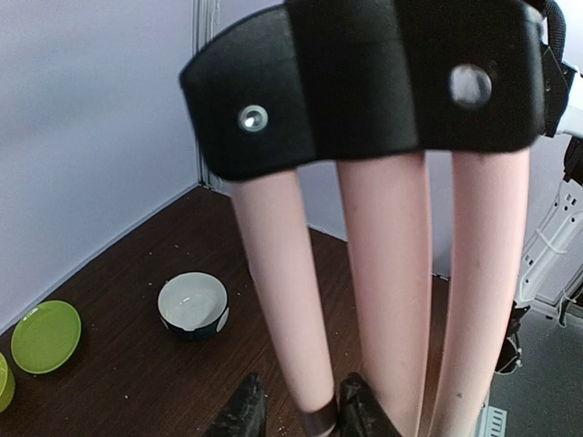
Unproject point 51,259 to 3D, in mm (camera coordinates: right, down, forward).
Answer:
(-498, 62, 476)

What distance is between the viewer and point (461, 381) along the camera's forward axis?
6.4 cm

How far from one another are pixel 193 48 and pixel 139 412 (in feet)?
2.507

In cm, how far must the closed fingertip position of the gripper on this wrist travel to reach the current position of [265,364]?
37.7

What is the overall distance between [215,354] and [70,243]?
0.388 meters

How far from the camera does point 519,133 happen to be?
4.0 centimetres

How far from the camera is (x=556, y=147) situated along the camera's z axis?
16.81 inches

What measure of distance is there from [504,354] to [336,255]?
402 mm

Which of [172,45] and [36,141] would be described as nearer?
[36,141]

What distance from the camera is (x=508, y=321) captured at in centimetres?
38.5

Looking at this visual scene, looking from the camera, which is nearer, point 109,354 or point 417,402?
point 417,402

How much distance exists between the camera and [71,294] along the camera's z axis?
474 mm

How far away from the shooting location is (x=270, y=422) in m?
0.359

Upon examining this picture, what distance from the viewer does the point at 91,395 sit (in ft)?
1.109

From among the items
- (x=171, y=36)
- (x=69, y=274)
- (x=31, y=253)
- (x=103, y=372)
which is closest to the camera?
(x=103, y=372)

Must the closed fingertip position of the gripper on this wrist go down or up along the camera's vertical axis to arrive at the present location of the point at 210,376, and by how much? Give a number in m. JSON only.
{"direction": "down", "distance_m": 0.166}

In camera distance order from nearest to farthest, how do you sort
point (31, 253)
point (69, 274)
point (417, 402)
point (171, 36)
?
point (417, 402)
point (31, 253)
point (69, 274)
point (171, 36)

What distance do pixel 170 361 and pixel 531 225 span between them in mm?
720

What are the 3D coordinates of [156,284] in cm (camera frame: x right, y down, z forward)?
(-26.9, 10.6, 52.8)

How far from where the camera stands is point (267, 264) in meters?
0.064

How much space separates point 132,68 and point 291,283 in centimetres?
66.0

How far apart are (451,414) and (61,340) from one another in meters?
0.567

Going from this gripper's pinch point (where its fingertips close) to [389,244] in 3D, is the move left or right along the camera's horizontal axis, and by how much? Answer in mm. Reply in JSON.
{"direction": "right", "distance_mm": 17}

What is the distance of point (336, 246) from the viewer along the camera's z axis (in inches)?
26.29

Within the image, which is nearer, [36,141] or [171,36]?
[36,141]

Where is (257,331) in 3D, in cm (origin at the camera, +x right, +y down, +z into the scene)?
(-6.8, 16.9, 47.8)

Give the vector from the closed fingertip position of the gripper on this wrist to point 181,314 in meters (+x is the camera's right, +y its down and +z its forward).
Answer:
(-0.191, 0.087, 0.366)
